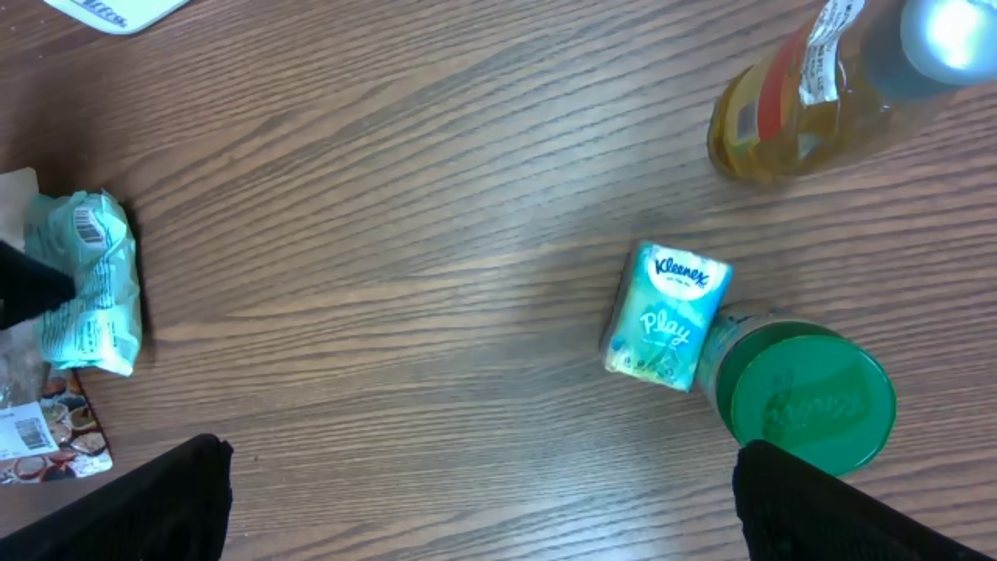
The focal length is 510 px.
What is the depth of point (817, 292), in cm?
28.2
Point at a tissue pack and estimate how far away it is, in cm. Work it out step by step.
Position in the image: (673, 285)
Opposite edges: (644, 379), (684, 252)
Apparent size = √((684 − 644)² + (379 − 252)²) = 133 px
Actual size ≈ 7.3 cm
Depth = focal length × actual size / apparent size = 510 × 7.3 / 133 = 28.0 cm
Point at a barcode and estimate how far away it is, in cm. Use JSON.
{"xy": [28, 427], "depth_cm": 35.4}
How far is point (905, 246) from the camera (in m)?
0.27
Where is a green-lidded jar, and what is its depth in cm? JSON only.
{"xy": [798, 388], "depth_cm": 21.4}
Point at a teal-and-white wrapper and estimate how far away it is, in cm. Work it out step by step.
Position in the image: (78, 234)
Opposite edges: (76, 194), (89, 365)
Apparent size = √((89 − 76)² + (365 − 194)²) = 171 px
Actual size ≈ 11.5 cm
Depth = focal length × actual size / apparent size = 510 × 11.5 / 171 = 34.3 cm
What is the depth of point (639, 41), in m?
0.28
